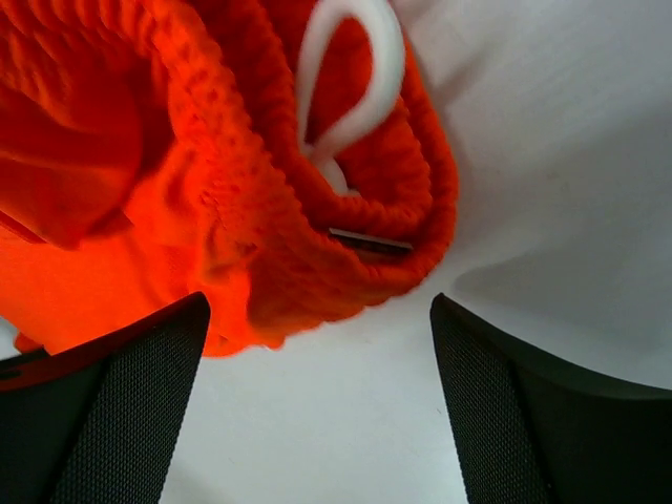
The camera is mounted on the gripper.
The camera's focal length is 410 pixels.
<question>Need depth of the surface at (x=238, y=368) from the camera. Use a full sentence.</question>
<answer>The image puts the surface at (x=238, y=368) at a depth of 0.272 m.</answer>
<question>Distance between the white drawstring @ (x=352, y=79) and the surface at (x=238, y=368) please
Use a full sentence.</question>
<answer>A straight line from the white drawstring @ (x=352, y=79) to the surface at (x=238, y=368) would be 0.208 m long.</answer>
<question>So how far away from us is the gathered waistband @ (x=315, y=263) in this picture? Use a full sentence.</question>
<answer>The distance between the lens and the gathered waistband @ (x=315, y=263) is 0.113 m.</answer>
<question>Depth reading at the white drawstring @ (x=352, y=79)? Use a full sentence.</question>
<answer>The camera is separated from the white drawstring @ (x=352, y=79) by 0.120 m.</answer>
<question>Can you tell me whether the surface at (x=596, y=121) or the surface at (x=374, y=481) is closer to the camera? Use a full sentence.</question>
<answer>Of the surface at (x=596, y=121) and the surface at (x=374, y=481), nearest the camera position is the surface at (x=596, y=121).</answer>
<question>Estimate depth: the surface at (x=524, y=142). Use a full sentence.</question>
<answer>The z-distance from the camera to the surface at (x=524, y=142) is 0.118 m.</answer>
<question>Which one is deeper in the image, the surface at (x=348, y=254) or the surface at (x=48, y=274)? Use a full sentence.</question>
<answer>Measured from the camera, the farther of the surface at (x=48, y=274) and the surface at (x=348, y=254) is the surface at (x=48, y=274).</answer>
